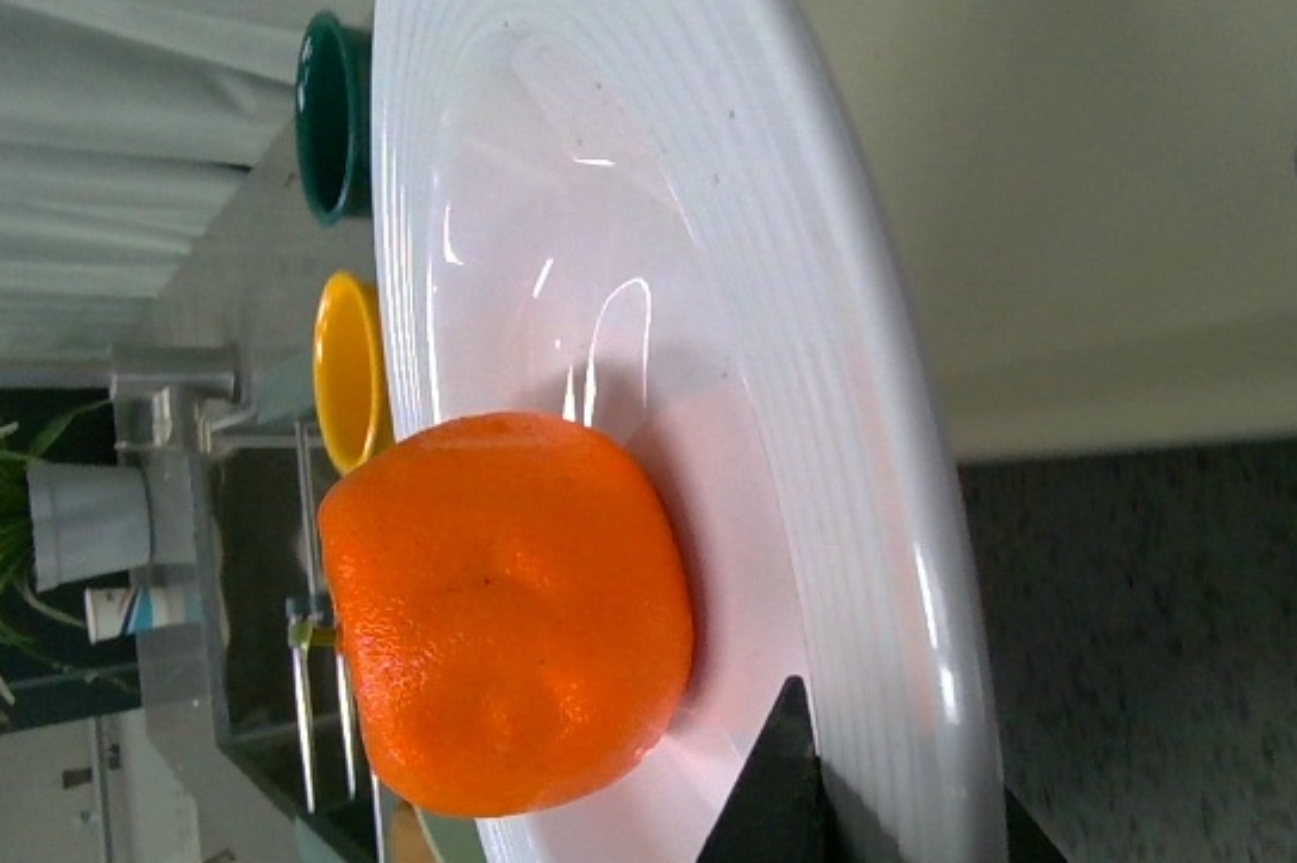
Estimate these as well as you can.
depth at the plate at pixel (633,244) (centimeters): 15.7
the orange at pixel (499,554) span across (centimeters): 5.5
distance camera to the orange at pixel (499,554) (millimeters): 147
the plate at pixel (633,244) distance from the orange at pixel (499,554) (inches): 2.2
